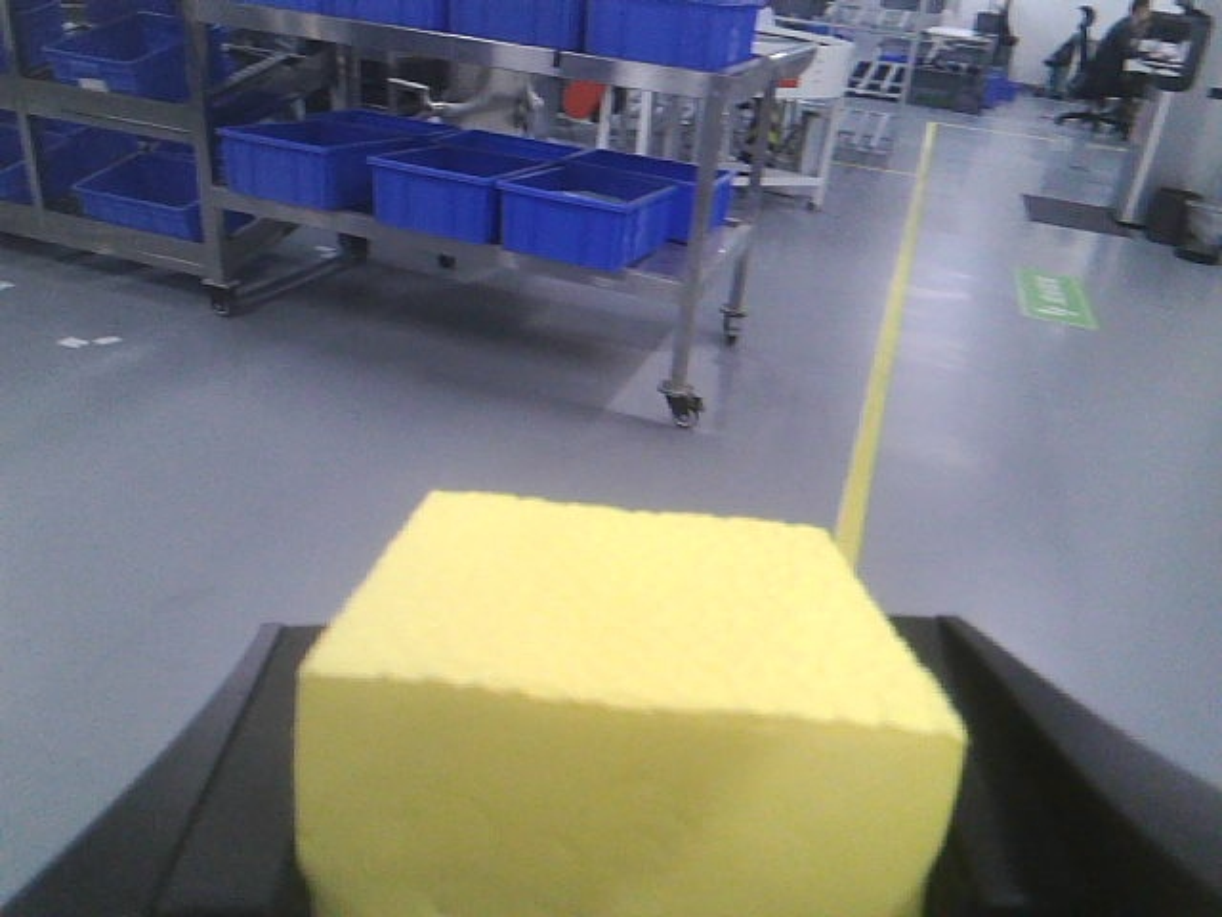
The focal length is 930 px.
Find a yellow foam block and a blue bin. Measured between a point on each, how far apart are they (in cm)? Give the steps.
Yellow foam block: at (575, 711), depth: about 7.3 cm
Blue bin: at (579, 214), depth: about 224.6 cm
Offset across the image: about 52.9 cm
Depth offset = 224.6 - 7.3 = 217.3 cm
Total distance = sqrt(offset across the image^2 + depth offset^2) = sqrt(52.9^2 + 217.3^2) = 223.6 cm
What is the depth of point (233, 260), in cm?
276.5
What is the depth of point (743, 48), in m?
2.236
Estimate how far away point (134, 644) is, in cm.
151.7
